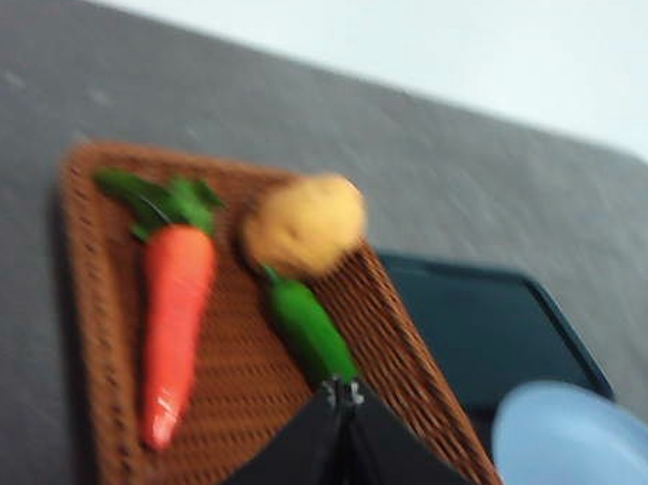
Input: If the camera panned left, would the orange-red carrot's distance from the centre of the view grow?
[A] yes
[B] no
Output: B
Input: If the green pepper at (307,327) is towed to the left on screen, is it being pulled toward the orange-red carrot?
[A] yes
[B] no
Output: A
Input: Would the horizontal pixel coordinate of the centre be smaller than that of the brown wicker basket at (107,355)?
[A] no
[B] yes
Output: A
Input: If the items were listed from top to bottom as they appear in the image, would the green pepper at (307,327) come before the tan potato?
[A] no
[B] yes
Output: A
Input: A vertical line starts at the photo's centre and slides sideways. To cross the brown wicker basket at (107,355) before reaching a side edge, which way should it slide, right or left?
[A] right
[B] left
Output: B
